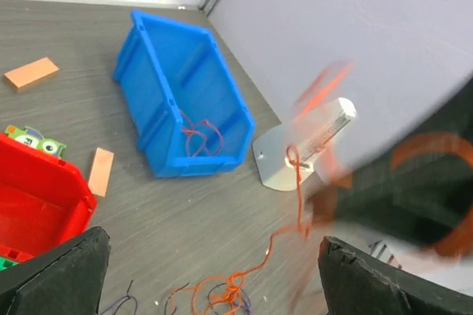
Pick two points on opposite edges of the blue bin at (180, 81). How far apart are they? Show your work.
Real span ≈ 17.6 cm
Opposite edges: (131, 114), (227, 69)
Span in the image = √((227 − 131)² + (114 − 69)²) = 106 px
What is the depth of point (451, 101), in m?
0.17
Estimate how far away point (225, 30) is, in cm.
90.4
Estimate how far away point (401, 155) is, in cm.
16.2
